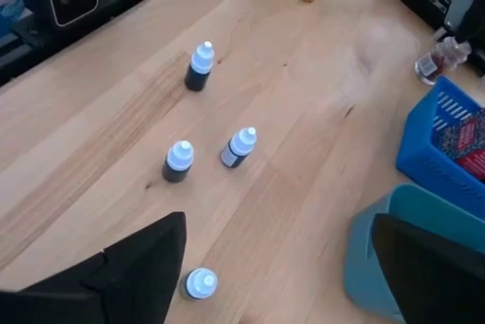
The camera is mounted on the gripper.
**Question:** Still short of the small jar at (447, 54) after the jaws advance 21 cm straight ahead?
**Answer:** Yep.

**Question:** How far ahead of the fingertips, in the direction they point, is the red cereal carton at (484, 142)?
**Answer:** About 19.0 cm.

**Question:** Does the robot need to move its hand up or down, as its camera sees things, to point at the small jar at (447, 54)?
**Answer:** Up.

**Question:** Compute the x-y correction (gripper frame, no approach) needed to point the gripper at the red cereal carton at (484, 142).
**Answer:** Right: 20.7 cm, down: 2.1 cm.

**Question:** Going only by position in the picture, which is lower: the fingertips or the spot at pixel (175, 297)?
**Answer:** The spot at pixel (175, 297).

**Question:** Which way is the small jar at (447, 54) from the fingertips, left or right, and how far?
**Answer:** Right: 23.9 cm.

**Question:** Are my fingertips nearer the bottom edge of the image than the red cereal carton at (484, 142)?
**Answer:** Yep.

